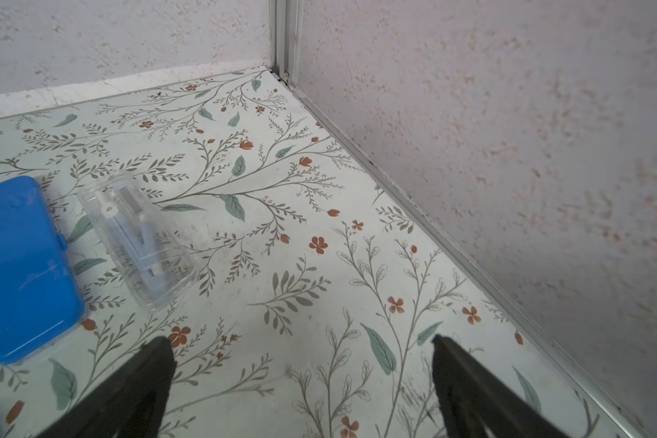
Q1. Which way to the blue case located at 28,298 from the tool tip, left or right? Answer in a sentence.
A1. Horizontally, the blue case located at 28,298 is offset from the gripper to the left.

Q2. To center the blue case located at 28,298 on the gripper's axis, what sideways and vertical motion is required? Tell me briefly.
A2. Go 188 mm left and 48 mm down.

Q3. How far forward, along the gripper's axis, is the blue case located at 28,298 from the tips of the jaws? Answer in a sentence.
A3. In the gripper's forward direction, the gap from the tips to the blue case located at 28,298 measures 71 mm.

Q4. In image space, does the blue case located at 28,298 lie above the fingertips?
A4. Yes.

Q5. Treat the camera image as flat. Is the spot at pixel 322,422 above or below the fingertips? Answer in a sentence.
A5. The spot at pixel 322,422 appears below the fingertips in the camera image.

